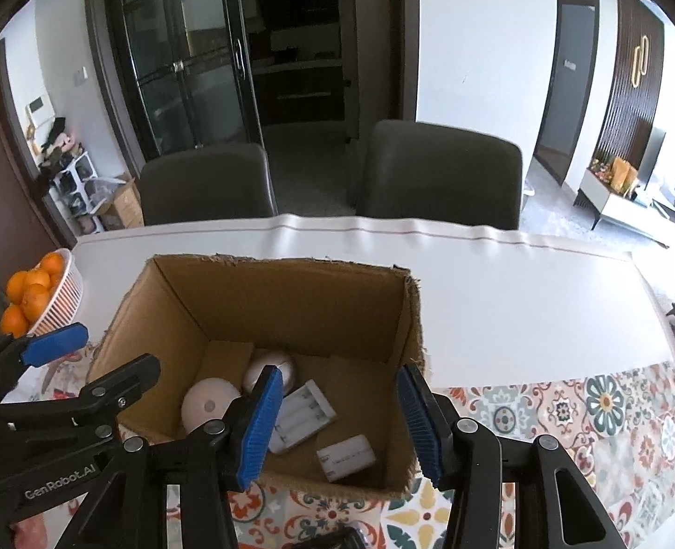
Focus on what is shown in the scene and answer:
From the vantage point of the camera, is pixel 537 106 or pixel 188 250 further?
pixel 537 106

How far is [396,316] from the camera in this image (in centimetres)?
23.4

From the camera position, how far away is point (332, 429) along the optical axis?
252mm

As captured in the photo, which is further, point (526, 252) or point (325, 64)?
point (325, 64)

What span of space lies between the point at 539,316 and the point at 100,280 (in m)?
0.79

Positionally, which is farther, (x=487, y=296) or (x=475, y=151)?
(x=475, y=151)

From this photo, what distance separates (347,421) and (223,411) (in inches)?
4.84

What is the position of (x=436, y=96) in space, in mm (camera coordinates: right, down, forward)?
(404, -744, 977)

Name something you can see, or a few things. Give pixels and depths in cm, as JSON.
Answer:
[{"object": "white battery charger", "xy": [305, 415], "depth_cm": 25.2}, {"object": "pink round deer-antler toy", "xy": [209, 404], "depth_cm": 23.7}, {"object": "open cardboard box", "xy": [167, 303], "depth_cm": 25.3}, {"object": "white power adapter", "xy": [347, 457], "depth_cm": 19.7}]

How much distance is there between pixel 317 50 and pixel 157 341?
339.4 centimetres

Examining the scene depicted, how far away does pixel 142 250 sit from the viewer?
493 mm

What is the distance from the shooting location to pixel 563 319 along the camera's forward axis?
32.9 cm

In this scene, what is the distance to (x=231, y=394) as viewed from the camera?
0.25m

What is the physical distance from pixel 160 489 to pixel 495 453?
9.1 cm

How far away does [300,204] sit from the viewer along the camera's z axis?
5.951 ft

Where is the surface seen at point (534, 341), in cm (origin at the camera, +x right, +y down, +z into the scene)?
(26.5, 8.4, 31.1)

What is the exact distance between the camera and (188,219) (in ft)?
1.89

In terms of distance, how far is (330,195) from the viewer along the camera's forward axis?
6.126 feet
